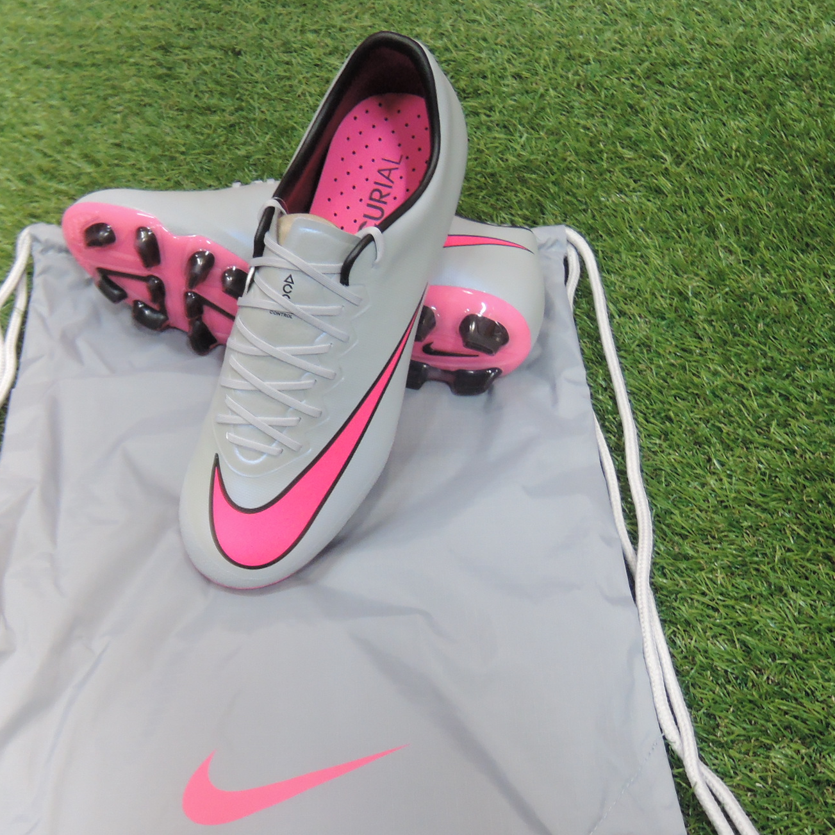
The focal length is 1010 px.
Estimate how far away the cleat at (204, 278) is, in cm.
58.2
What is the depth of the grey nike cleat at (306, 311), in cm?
50.0
